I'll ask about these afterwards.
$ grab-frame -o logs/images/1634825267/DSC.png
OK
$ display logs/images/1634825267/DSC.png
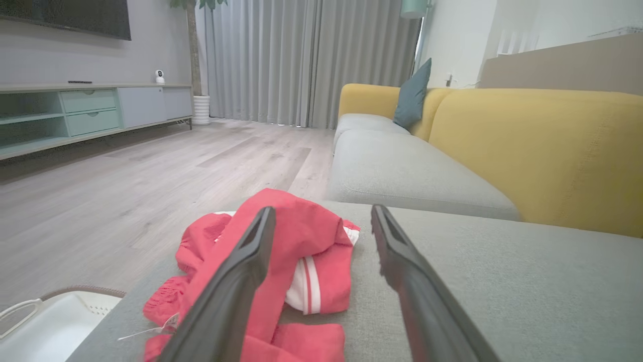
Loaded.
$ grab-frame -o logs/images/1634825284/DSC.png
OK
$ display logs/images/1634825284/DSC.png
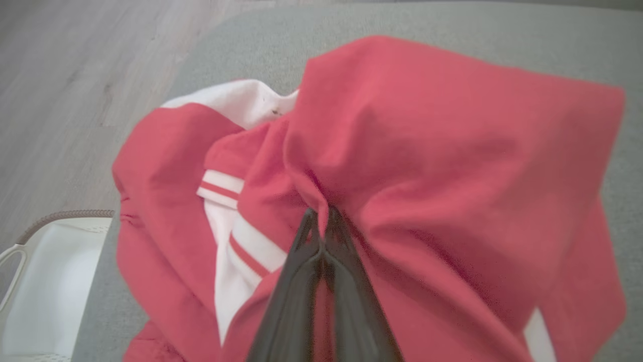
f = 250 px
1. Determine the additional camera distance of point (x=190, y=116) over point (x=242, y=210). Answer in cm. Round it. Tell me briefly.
By about 2 centimetres.
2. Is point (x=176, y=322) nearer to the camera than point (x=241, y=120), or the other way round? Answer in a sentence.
Point (x=176, y=322) is closer to the camera.
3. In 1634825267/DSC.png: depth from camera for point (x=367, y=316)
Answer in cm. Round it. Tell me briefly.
About 27 centimetres from the camera.
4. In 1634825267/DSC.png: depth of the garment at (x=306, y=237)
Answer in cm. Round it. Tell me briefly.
27 centimetres.
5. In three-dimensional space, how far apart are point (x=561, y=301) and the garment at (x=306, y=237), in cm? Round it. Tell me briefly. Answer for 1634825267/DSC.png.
About 33 centimetres, straight-line.
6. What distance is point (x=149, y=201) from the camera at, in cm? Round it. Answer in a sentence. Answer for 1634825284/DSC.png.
It's 11 centimetres away.
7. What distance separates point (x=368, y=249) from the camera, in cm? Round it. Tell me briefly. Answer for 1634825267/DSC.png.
Approximately 37 centimetres.
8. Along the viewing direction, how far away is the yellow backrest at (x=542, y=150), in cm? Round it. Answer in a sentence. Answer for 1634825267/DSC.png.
That's 70 centimetres.
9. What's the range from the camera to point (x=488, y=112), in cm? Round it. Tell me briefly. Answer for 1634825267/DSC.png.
Roughly 100 centimetres.
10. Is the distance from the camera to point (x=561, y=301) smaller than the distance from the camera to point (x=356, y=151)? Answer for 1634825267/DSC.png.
Yes
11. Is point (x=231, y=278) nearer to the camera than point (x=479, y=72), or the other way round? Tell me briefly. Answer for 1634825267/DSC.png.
Looks like point (x=231, y=278).
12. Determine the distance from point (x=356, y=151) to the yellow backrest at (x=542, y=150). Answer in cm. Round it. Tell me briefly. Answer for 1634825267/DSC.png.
Roughly 61 centimetres.
